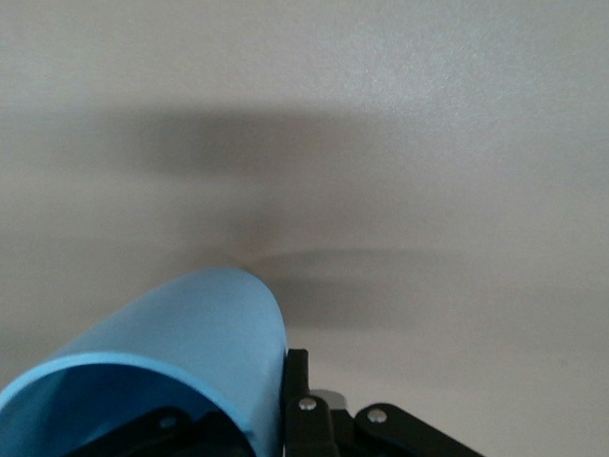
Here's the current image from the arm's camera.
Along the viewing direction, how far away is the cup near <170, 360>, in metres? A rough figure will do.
It's about 0.10 metres away.
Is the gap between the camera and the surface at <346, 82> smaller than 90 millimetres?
Nope
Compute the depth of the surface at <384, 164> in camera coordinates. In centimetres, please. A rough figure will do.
Around 20 centimetres.
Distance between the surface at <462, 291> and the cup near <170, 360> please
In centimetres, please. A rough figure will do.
Best guess: 16 centimetres.
